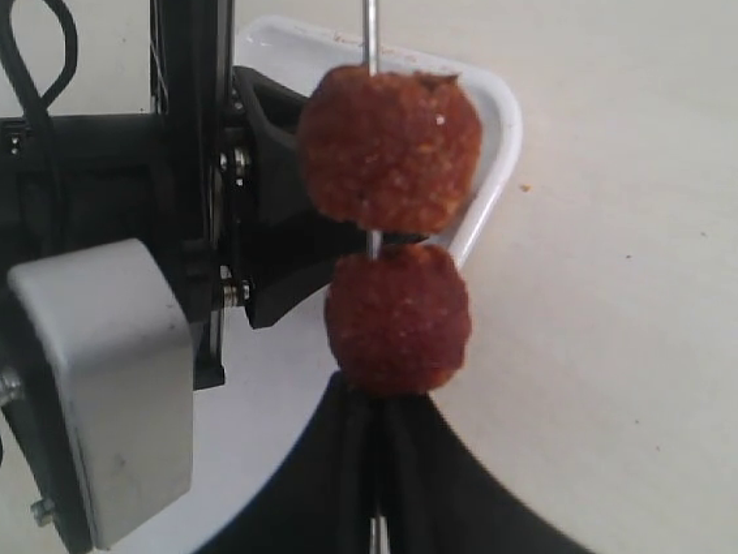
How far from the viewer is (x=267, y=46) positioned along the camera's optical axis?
1.050 feet

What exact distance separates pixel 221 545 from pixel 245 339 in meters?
0.217

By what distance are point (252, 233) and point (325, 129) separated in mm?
75

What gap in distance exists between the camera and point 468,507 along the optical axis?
0.075m

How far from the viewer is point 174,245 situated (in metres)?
0.162

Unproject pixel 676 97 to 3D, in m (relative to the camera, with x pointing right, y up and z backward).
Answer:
(0.093, 0.054, -0.193)

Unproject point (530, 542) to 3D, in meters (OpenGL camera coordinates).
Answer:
(0.016, -0.027, -0.067)

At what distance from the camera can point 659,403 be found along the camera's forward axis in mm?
179

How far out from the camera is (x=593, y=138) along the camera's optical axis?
20.6 cm

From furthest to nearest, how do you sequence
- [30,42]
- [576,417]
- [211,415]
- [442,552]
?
[30,42]
[211,415]
[576,417]
[442,552]

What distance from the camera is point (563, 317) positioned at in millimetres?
200

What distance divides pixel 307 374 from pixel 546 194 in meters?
0.115

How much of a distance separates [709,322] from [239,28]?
0.279 metres

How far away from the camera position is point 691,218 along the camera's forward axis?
0.602 feet

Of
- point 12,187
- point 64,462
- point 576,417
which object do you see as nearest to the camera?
point 64,462

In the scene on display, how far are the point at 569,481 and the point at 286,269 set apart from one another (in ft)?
0.333

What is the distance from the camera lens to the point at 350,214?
9.7cm

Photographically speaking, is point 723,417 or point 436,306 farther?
point 723,417

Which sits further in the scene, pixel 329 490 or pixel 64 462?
pixel 64 462

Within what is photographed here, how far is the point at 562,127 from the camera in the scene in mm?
214

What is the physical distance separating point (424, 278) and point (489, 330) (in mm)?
120

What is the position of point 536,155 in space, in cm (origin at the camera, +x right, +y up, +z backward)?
(5.7, 4.1, -21.7)

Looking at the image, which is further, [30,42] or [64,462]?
[30,42]
